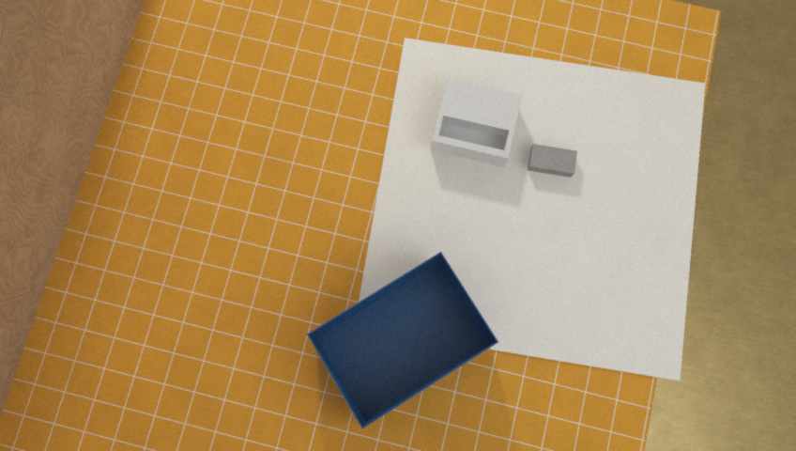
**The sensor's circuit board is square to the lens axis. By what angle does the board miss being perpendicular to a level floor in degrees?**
79

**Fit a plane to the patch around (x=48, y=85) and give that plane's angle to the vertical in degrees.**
0

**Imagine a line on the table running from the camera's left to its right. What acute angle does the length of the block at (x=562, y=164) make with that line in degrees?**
10

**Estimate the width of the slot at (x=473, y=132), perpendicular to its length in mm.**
29

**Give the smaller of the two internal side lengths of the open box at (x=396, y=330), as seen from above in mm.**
127

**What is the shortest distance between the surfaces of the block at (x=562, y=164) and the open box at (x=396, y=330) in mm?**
182

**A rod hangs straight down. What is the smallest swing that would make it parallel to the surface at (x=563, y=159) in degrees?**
90

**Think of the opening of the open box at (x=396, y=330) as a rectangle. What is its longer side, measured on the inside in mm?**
190

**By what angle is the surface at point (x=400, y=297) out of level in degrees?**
0

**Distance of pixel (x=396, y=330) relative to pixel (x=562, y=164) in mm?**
320

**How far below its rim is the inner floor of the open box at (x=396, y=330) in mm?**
89

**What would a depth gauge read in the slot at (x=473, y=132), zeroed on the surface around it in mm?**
27

